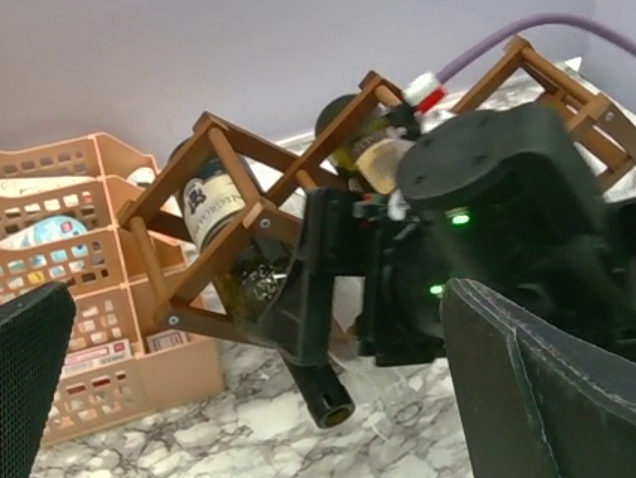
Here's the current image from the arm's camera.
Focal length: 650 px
Query: For the next grasp on the wine bottle at pixel (367,155), shift left or shift right?
Result: right
Query: Is the wine bottle at pixel (367,155) still farther away than 10cm along the line the tool tip is pointing? Reply YES or NO.
Result: YES
